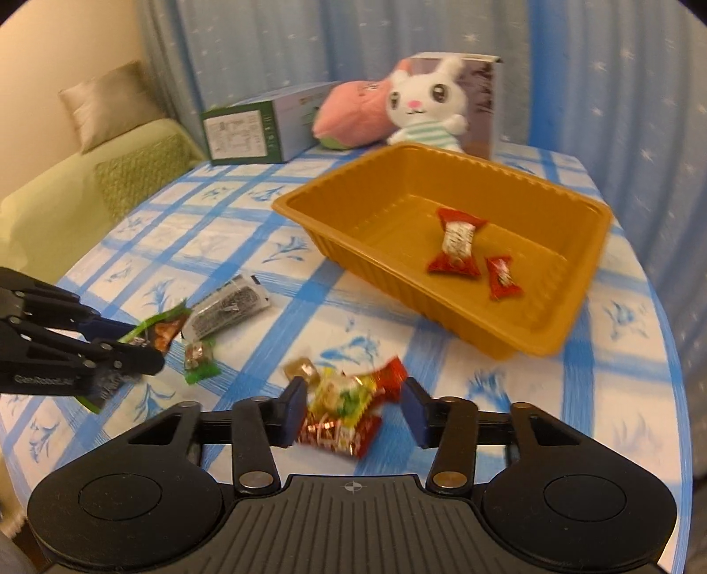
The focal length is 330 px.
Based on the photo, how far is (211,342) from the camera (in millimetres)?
273

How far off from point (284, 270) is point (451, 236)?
168 mm

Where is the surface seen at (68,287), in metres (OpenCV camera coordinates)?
(-0.449, -0.029, 0.381)

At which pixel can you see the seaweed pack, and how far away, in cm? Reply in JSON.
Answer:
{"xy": [228, 305], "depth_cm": 27.6}

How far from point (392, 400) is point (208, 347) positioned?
0.516ft

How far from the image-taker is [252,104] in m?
0.499

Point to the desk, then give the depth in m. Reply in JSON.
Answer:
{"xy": [398, 318], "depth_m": 0.269}

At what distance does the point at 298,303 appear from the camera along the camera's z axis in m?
0.296

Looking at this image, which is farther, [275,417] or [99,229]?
[99,229]

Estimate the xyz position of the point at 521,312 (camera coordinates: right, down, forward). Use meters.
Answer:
(0.143, 0.006, 0.254)

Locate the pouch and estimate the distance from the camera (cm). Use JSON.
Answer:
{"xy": [161, 329], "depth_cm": 20.5}

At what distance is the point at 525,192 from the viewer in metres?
0.296

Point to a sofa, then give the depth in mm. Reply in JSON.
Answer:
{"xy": [89, 177], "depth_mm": 942}

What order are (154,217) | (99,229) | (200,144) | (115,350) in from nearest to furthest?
1. (115,350)
2. (154,217)
3. (99,229)
4. (200,144)

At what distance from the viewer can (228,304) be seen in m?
0.276

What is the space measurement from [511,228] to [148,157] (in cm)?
131.7

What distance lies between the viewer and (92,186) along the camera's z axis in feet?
3.143

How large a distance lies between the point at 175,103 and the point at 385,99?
128.8 cm

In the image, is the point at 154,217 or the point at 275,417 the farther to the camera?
the point at 154,217

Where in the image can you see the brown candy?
(303, 369)

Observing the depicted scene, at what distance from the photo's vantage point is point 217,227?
42.3cm

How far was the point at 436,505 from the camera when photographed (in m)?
0.050

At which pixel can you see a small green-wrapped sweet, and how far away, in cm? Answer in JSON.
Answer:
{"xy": [200, 360], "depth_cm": 24.3}
